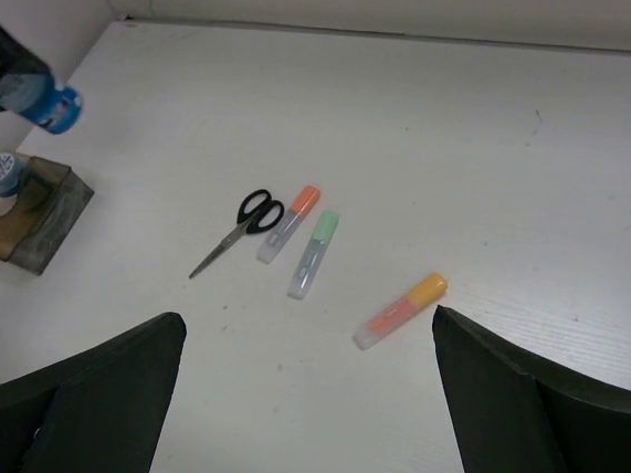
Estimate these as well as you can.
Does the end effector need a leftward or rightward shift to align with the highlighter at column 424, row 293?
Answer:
Right
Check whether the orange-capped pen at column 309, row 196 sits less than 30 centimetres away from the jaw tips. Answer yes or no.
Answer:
No
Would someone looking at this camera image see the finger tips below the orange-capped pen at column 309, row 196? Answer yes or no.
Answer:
Yes
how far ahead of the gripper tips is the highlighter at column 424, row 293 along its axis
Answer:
20.4 centimetres
